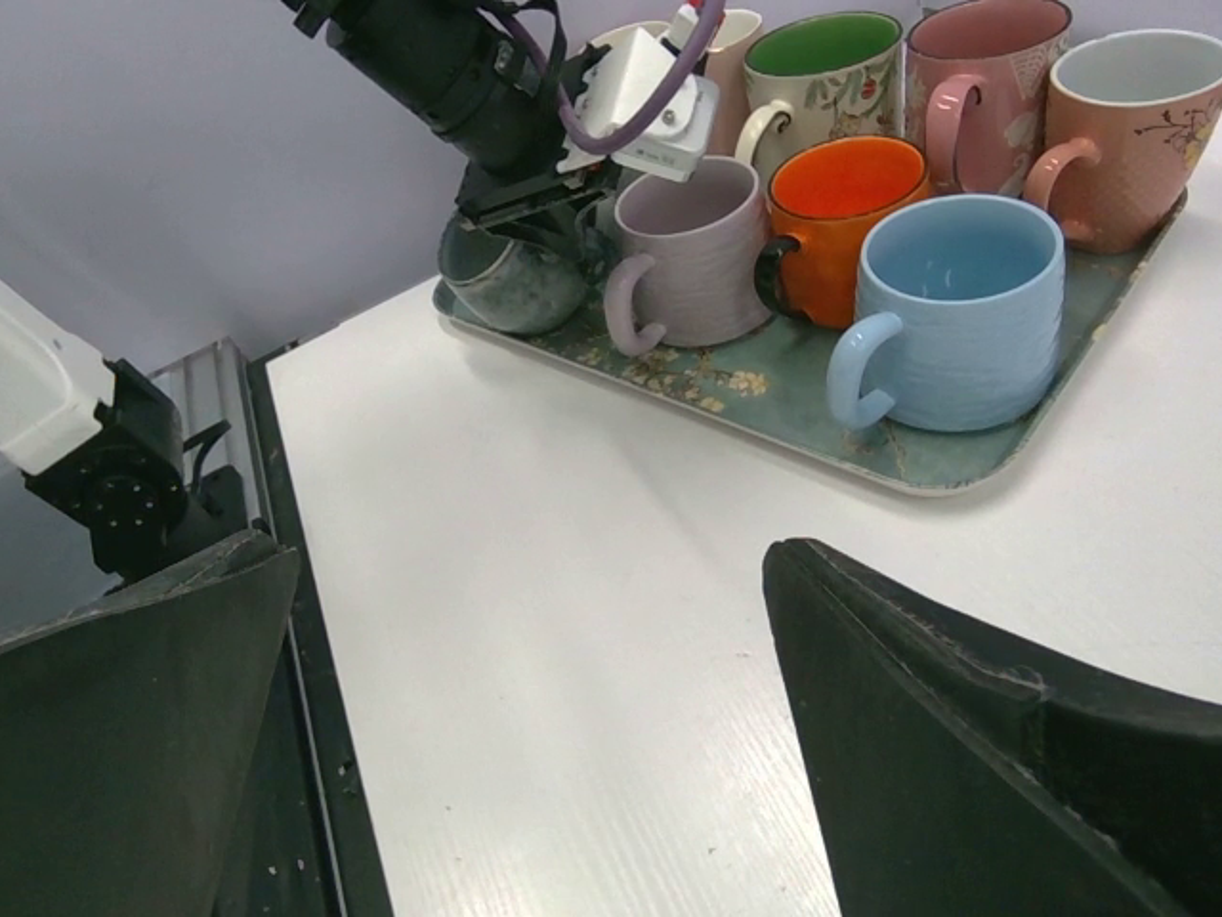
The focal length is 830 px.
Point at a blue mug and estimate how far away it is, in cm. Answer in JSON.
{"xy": [948, 344], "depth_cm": 39.3}
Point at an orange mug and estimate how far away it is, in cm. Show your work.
Pixel: (858, 176)
Edges: (774, 311), (880, 138)
Span in pixels = √((880 − 774)² + (311 − 138)²) = 203 px
Actual span ≈ 12.3 cm
Distance from the camera = focal length × actual span / span in pixels = 830 × 12.3 / 203 = 50.3 cm
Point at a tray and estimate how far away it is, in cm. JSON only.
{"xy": [751, 383], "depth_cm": 50.5}
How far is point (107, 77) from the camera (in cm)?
59.7
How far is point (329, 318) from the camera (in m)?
0.775
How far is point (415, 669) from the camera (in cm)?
44.3
